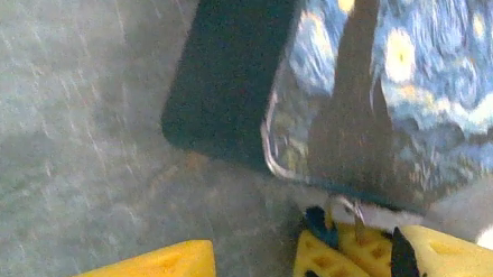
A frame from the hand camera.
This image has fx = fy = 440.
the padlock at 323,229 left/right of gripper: right
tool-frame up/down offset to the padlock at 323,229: 10.1 centimeters down
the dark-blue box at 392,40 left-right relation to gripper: right
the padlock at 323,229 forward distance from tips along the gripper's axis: 11.2 centimeters
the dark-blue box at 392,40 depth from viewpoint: 18.2 centimeters
